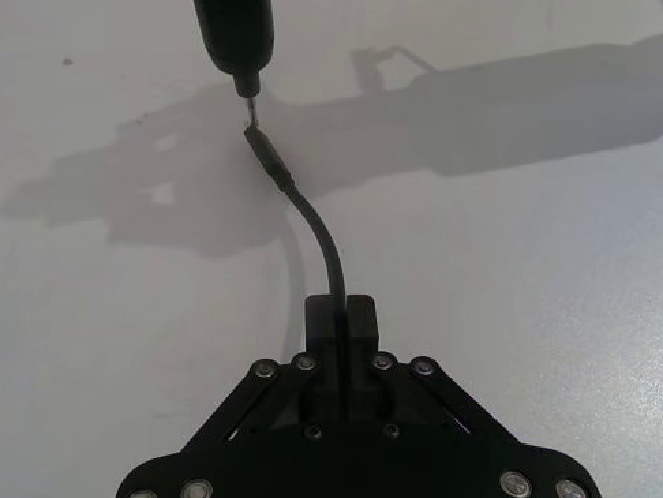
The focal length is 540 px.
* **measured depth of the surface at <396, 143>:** 247 mm
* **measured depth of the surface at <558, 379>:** 184 mm
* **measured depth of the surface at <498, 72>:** 266 mm
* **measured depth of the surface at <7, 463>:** 182 mm
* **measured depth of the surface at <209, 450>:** 107 mm
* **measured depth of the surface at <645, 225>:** 214 mm
